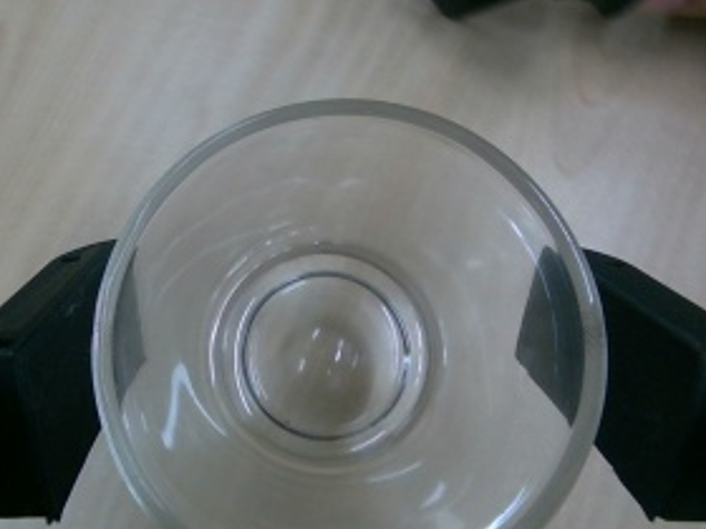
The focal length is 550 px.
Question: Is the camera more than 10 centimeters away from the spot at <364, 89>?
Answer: Yes

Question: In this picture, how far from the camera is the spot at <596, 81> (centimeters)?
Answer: 21.2 centimeters

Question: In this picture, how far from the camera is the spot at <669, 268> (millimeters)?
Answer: 198 millimeters

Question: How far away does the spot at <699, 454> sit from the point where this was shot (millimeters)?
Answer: 76 millimeters

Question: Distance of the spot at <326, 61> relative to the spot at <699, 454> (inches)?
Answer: 6.9 inches

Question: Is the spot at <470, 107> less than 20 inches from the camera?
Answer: Yes

